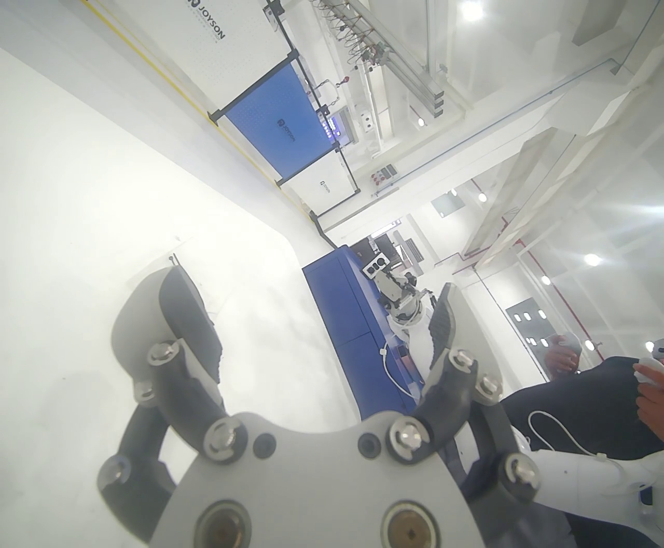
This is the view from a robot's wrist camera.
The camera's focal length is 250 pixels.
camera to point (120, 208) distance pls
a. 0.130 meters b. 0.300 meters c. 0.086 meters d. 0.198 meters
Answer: b
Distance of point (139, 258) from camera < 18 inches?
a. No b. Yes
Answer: b
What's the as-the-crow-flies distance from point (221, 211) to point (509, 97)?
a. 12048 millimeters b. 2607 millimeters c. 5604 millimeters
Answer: c
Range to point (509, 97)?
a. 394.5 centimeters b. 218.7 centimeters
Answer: a
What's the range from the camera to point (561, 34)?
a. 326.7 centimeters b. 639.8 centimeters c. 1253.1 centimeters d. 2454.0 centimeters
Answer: a
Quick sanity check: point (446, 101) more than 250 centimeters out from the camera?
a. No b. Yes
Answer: b
